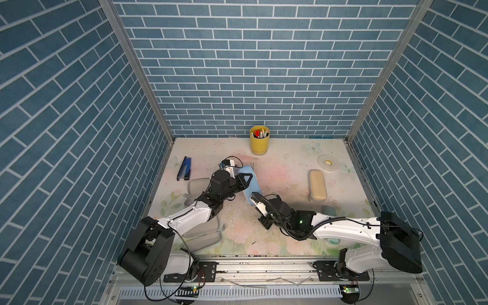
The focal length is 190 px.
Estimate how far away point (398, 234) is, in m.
0.482
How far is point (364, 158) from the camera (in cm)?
112.8
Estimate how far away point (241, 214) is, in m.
0.916
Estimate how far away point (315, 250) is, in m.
0.810
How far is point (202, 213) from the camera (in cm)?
58.8
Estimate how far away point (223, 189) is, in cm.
67.5
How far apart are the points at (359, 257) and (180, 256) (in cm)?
55.8
